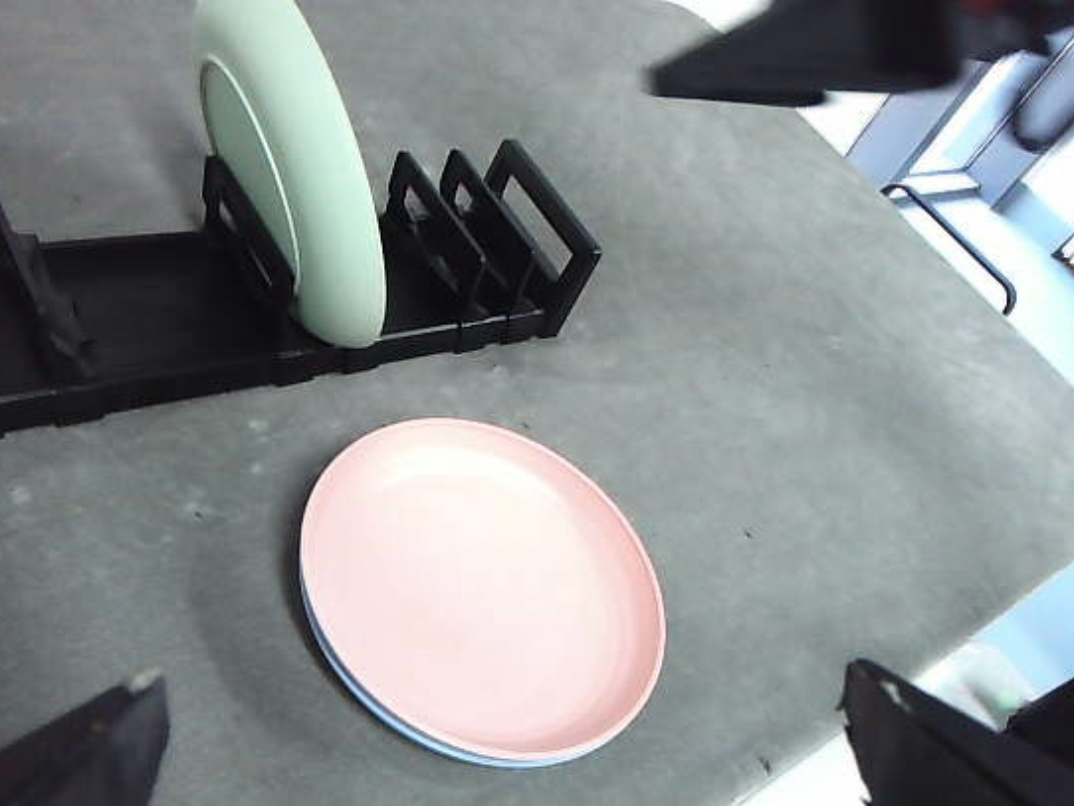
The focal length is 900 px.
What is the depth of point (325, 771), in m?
0.405
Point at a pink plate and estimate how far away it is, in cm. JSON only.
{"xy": [482, 589], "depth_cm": 48.9}
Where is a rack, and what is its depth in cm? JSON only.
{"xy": [24, 331], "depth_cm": 47.5}
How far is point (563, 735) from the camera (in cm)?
44.1
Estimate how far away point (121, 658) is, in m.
0.402
